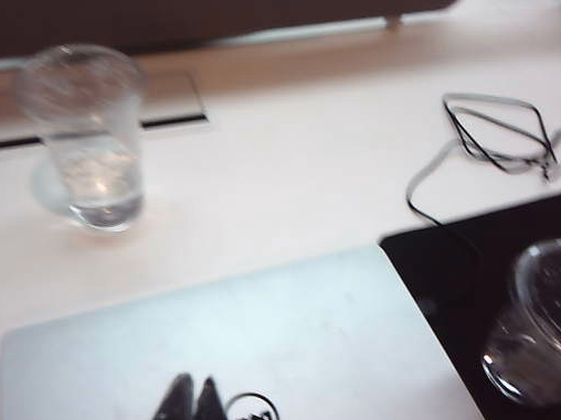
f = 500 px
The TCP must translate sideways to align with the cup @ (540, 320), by 7.6 inches to the right.
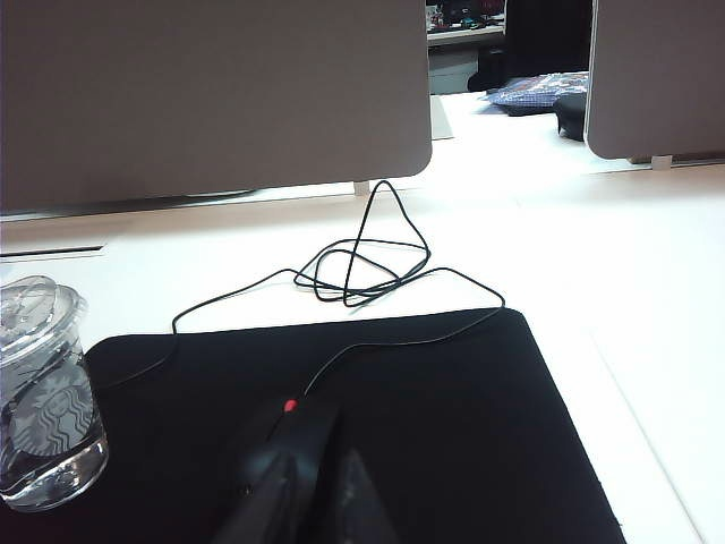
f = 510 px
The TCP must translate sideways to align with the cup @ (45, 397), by 6.3 inches to the left.
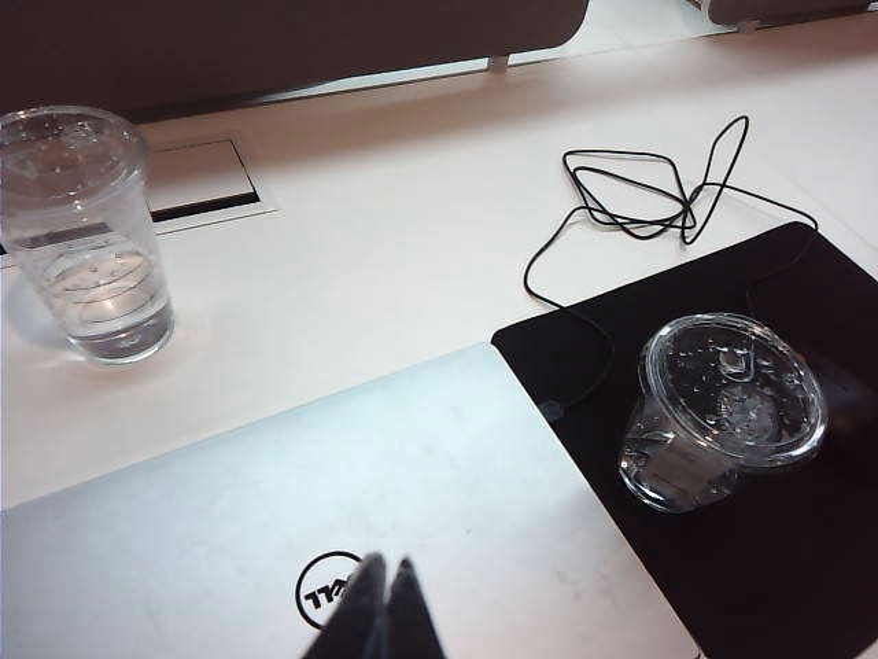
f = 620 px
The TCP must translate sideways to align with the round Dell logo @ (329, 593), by 2.2 inches to the left.
